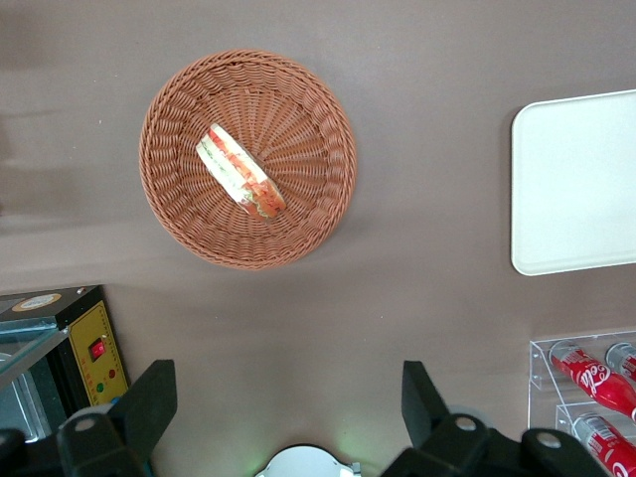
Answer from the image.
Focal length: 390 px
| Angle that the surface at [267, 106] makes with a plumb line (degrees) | 88 |
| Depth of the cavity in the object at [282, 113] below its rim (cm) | 4.8 |
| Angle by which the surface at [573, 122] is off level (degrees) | 0 |
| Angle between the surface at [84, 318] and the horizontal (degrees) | 88 |
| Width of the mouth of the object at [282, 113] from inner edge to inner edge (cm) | 27.2 |
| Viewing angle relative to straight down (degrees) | 15 |
